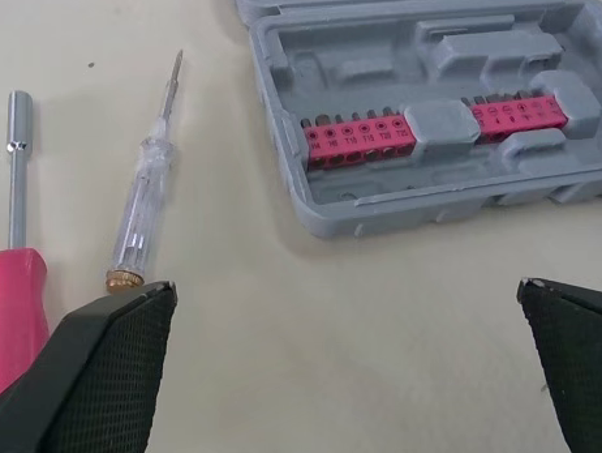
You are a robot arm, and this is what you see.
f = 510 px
* **farther from viewpoint the surface at (344, 333) vs the surface at (573, 97):** surface at (573, 97)
* **farthest of the surface at (262, 123) and the surface at (451, 269):** surface at (262, 123)
* **estimated 3D distance, the surface at (262, 123) to the surface at (309, 174) (cm):** 4
* **the surface at (309, 174) depth value (cm):** 22
* **estimated depth of the surface at (390, 329) (cm):** 19
* **range to the surface at (287, 145) (cm):** 21
